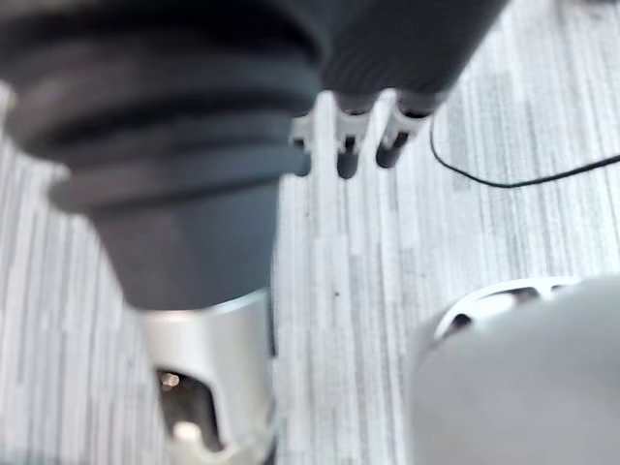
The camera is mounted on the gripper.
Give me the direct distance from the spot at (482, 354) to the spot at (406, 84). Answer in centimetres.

approx 10.9cm

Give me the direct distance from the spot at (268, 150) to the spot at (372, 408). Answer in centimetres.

approx 53.7cm

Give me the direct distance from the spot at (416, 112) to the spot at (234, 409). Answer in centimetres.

approx 10.8cm

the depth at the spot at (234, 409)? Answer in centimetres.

6.1cm, roughly.

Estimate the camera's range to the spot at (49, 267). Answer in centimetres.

Depth: 84.9cm.

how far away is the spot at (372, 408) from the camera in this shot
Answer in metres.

The spot at (372, 408) sits about 0.484m away.

